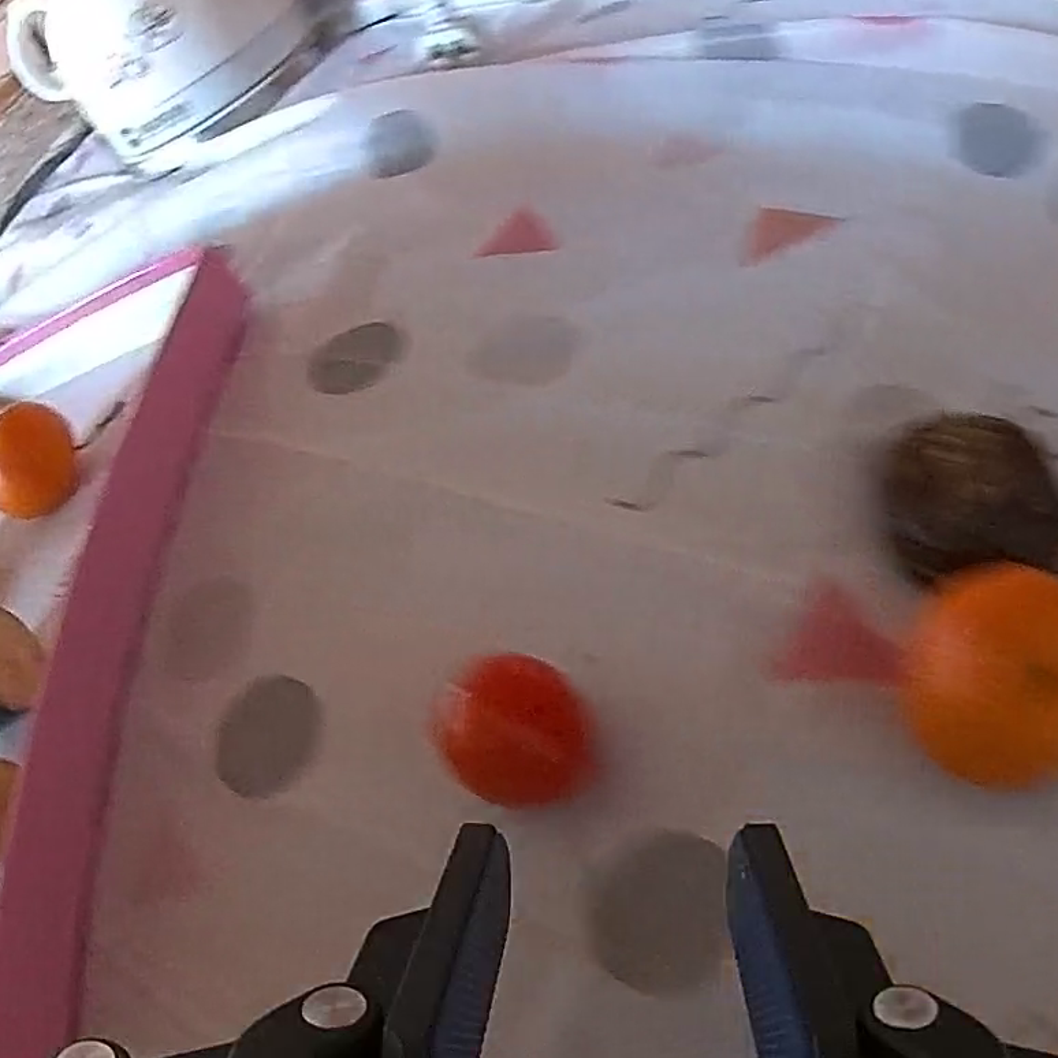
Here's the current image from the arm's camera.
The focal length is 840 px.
(1) Suppose two copies of the dark round fruit seen at (972, 492) slid sideways at the same speed in opposite directions. Which way, left or right, is the one that exits the photo last going?
Solution: Left
(2) Assuming grippers parked at each side edge of the image and the closer one picks things up, will the right gripper pick up the dark round fruit seen at (972, 492)?
Solution: Yes
(3) If someone said the large round orange seen at (1010, 671) is to the right of the red fruit seen at (509, 721) in this photo, would they be right?
Solution: Yes
(4) Is the large round orange seen at (1010, 671) the wrong answer to 'which is more to the right in this image, the large round orange seen at (1010, 671) or the red fruit seen at (509, 721)?'
Solution: No
